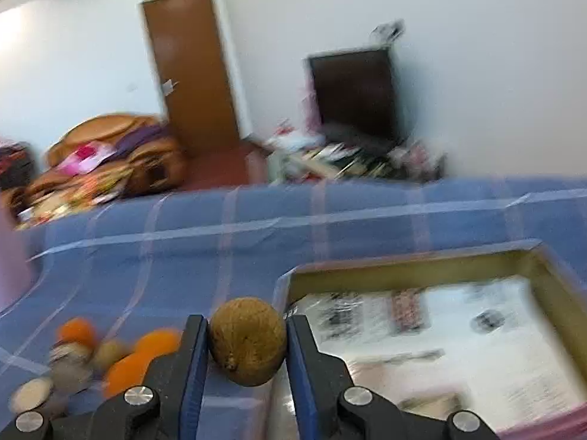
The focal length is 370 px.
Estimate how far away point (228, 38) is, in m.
3.968
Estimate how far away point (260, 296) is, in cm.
31.4
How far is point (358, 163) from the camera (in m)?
1.569
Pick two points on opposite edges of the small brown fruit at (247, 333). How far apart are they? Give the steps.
Real span ~ 2.9 cm
Edge pixels: (244, 297), (253, 386)
Span in pixels = sqrt((253 - 244)**2 + (386 - 297)**2) = 89 px
